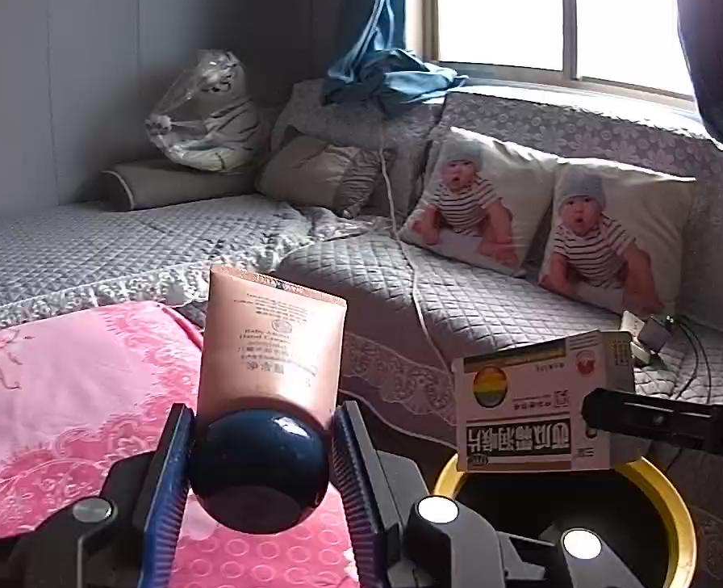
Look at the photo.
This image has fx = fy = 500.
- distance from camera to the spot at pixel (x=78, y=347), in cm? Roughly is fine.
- 51cm or so.
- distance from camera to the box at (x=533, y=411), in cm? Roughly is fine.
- 24cm or so.
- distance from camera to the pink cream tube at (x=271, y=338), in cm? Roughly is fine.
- 12cm or so.
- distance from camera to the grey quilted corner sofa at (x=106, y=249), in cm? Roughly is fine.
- 124cm or so.
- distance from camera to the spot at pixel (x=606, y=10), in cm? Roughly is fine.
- 155cm or so.
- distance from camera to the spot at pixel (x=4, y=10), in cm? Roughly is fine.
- 126cm or so.
